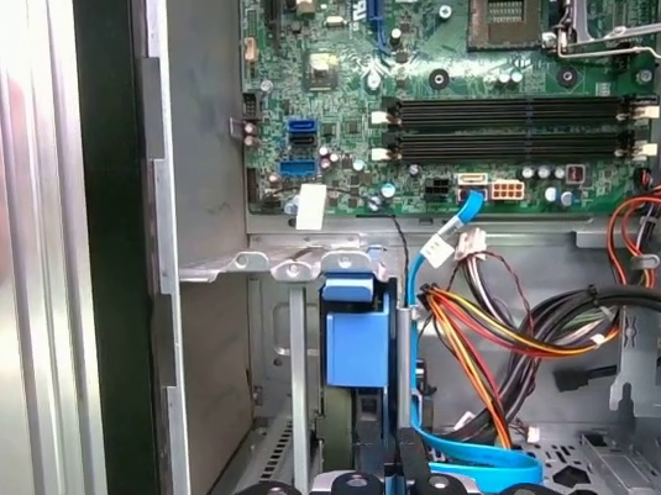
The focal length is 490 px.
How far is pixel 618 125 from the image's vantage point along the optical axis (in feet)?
0.916

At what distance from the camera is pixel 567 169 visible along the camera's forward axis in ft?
0.926

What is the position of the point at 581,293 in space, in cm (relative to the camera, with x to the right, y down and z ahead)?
(13.8, 2.5, 26.1)

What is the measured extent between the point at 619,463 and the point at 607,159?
0.186 meters

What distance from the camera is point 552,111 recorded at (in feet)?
0.927

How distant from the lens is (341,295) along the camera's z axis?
0.164 m

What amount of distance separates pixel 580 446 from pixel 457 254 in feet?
0.493

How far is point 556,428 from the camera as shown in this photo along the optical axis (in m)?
0.317

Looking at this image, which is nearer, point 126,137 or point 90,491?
point 126,137

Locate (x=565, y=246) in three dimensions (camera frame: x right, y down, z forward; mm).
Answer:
(150, -1, 303)

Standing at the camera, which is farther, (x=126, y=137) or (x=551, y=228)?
(x=551, y=228)

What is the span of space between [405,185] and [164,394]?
0.190 meters

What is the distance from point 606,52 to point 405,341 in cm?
21.3

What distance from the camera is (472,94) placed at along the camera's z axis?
0.293m

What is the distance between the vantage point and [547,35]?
0.284m

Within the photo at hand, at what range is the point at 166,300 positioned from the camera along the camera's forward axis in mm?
167

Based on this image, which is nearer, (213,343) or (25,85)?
(213,343)
